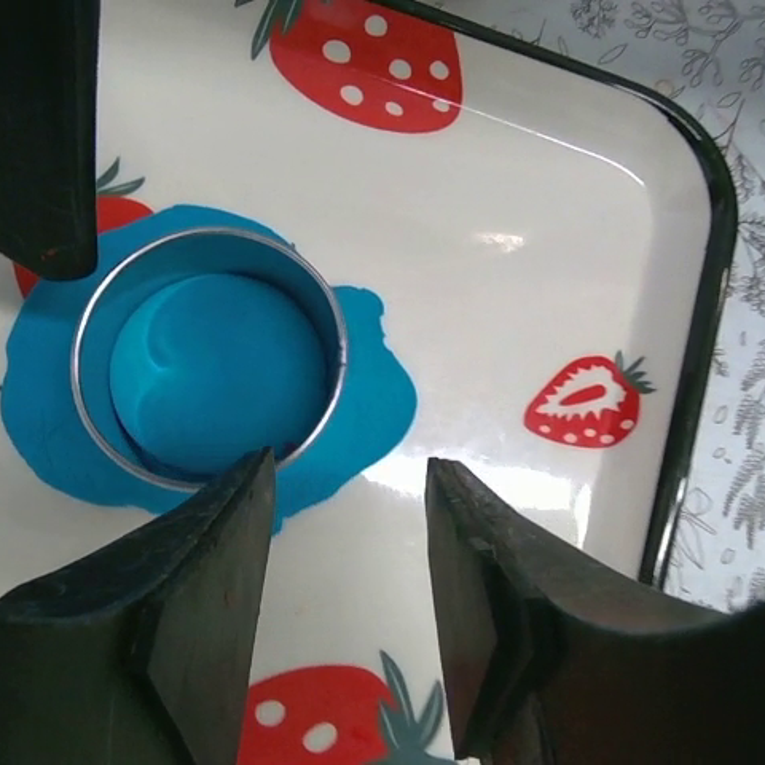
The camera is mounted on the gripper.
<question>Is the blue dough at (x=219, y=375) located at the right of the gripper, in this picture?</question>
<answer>no</answer>
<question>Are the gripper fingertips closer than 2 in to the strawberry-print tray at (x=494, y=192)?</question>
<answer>no</answer>
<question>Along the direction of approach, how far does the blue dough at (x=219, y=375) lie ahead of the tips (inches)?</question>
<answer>2.3 in</answer>
